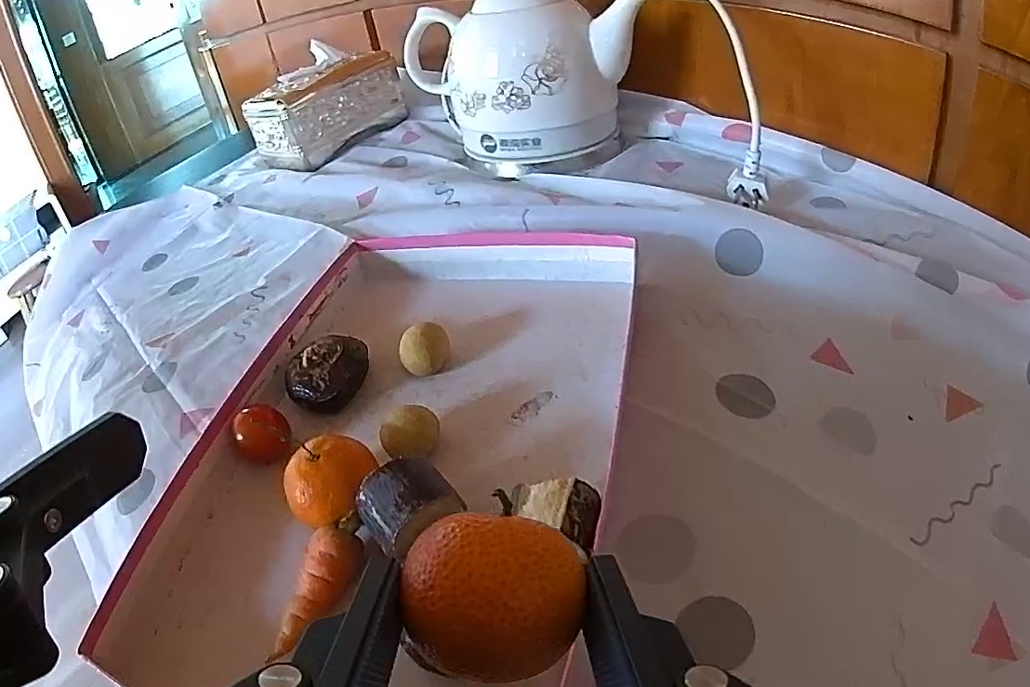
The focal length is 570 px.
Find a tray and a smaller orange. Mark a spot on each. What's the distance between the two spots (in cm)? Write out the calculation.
Tray: at (536, 311), depth: about 31.8 cm
Smaller orange: at (324, 471), depth: about 21.8 cm
Offset in the image plane: about 12.2 cm
Depth offset = 31.8 - 21.8 = 10.0 cm
Distance = sqrt(offset in the image plane^2 + depth offset^2) = sqrt(12.2^2 + 10.0^2) = 15.8 cm
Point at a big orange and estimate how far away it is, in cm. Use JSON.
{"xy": [490, 588], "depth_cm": 10.3}
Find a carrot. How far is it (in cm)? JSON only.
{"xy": [335, 555], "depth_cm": 20.6}
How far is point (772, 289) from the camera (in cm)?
30.5
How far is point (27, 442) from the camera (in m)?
1.282
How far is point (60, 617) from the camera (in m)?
0.822
